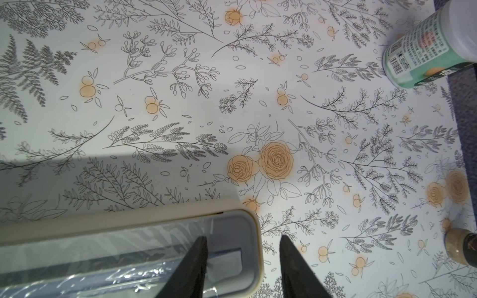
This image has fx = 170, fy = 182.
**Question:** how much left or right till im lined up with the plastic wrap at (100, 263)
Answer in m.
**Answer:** 0.081 left

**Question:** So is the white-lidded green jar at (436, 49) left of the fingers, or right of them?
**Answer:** right

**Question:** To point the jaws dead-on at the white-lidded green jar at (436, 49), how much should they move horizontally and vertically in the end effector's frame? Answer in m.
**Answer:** 0.209 right, then 0.099 up

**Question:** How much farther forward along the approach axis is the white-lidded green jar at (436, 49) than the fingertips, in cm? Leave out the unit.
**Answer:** 14.6

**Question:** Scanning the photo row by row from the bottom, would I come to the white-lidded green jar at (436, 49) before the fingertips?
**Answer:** no

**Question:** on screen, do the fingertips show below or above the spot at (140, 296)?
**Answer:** above

